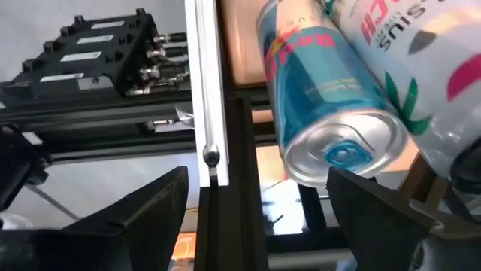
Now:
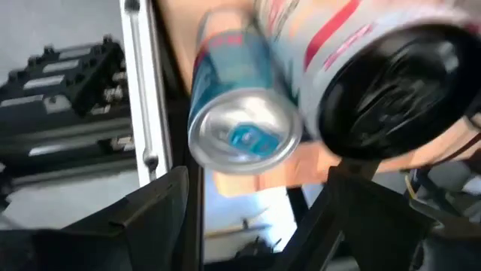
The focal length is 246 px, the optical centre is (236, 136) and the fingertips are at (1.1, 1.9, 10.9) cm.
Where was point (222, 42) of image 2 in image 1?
[310, 41]
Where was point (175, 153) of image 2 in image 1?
[230, 148]
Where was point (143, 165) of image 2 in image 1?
[203, 161]
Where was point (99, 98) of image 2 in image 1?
[136, 75]
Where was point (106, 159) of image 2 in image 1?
[144, 141]
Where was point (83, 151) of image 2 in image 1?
[121, 132]
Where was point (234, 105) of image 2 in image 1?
[337, 122]
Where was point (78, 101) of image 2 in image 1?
[119, 81]
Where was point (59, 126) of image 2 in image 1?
[102, 107]
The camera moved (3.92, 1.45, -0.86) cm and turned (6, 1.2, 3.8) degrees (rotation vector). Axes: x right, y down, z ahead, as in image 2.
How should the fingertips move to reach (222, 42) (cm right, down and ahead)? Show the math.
Same point in image 1: (310, 41)
Lens distortion: small
With the camera's turn undone = (310, 41) rotated by (-6, -1.2, -3.8) degrees = (297, 66)
Shift in x = 297 − 222 = 75 px
Pixels from centre = 297 − 236 = 61 px
Depth = (focal length × move right − pixels from centre × move ahead) ÷ shift = (246 × 3.92 − 61 × (-0.86)) ÷ 75 = (964.32 − (-52.46)) ÷ 75 = 1016.78 ÷ 75 = 13.6 cm
Right of the camera = (x − centre x) × depth ÷ focal length = (222 − 236) × 13.6 ÷ 246 = -0.8 cm
Down from the camera = (y − centre y) × depth ÷ focal length = (42 − 136) × 13.6 ÷ 246 = -5.2 cm
Offset = (right, down, depth) − fingertips = (-0.8, -5.2, 13.6) − (1.1, 1.9, 10.9) = (-1.9, -7.1, 2.7) cm
Would closing now pinch that exact spot? no
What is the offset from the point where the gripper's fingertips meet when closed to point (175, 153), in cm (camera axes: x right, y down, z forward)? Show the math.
Same point in image 1: (230, 148)
Lens distortion: small
With the camera's turn undone = (230, 148) rotated by (-6, -1.2, -3.8) degrees = (226, 175)
Shift in x = 226 − 175 = 51 px
Pixels from centre = 226 − 236 = -10 px
Depth = (focal length × move right − pixels from centre × move ahead) ÷ shift = (246 × 3.92 − (-10) × (-0.86)) ÷ 51 = (964.32 − 8.6) ÷ 51 = 955.72 ÷ 51 = 18.7 cm
Right of the camera = (x − centre x) × depth ÷ focal length = (175 − 236) × 18.7 ÷ 246 = -4.6 cm
Down from the camera = (y − centre y) × depth ÷ focal length = (153 − 136) × 18.7 ÷ 246 = 1.3 cm
Offset = (right, down, depth) − fingertips = (-4.6, 1.3, 18.7) − (1.1, 1.9, 10.9) = (-5.7, -0.6, 7.8) cm
Would closing now pinch that exact spot? no
